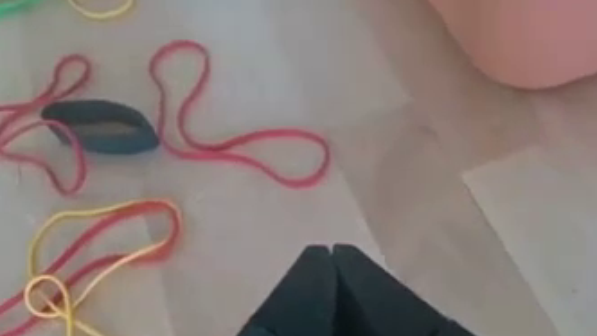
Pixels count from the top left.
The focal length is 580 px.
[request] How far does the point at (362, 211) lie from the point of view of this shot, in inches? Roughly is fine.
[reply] The distance from the camera to the point at (362, 211) is 10 in.
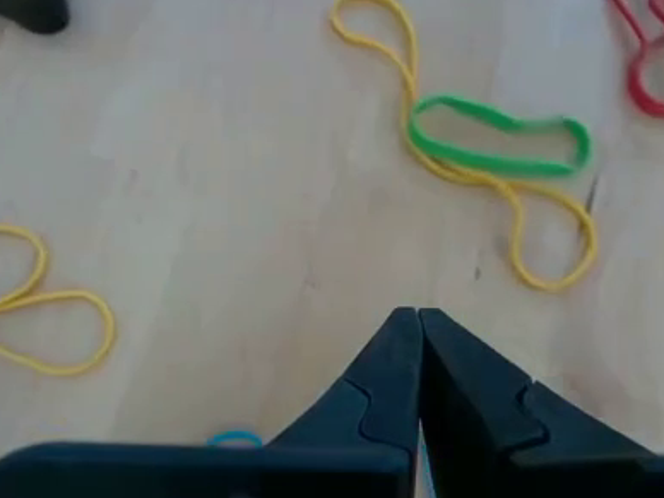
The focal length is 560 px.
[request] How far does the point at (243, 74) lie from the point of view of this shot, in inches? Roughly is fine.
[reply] The distance from the camera to the point at (243, 74) is 9 in.
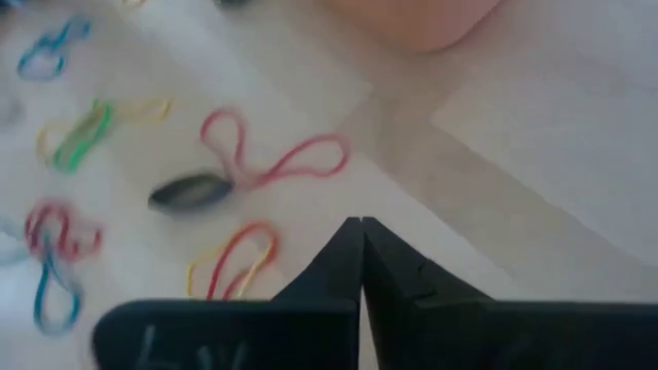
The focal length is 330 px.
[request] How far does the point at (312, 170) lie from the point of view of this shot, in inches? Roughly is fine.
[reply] The distance from the camera to the point at (312, 170) is 9 in.
